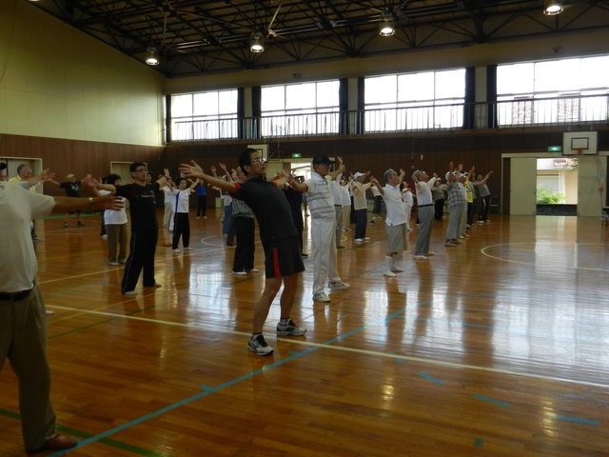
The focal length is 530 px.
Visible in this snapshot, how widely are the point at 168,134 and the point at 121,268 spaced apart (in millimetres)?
20151

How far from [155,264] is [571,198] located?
24455mm

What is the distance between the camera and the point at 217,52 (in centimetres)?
2608

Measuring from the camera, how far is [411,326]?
5.19 m

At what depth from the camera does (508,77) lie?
2102 cm

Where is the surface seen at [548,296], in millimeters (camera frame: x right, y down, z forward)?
(2980, 831, 6434)

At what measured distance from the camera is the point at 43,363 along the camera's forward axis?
8.77 feet

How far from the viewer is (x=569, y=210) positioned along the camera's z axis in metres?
23.1

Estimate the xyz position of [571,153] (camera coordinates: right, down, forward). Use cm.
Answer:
(992, -278, 1958)

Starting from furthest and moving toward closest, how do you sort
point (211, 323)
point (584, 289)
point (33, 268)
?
point (584, 289)
point (211, 323)
point (33, 268)

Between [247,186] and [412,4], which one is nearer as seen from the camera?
[247,186]

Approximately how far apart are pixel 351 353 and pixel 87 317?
300cm

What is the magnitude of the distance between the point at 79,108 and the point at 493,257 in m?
19.9

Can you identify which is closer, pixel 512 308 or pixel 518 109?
pixel 512 308

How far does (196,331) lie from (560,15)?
66.9ft

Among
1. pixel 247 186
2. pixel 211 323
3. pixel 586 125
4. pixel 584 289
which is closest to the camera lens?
pixel 247 186

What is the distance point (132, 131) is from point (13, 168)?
21.3ft

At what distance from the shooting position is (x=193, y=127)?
2716 centimetres

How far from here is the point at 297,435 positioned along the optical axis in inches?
116

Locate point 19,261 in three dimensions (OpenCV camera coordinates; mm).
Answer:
(-1396, 161, 2582)

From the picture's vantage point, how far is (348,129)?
2339cm

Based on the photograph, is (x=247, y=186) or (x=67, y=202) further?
(x=247, y=186)

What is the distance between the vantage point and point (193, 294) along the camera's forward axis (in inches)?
266
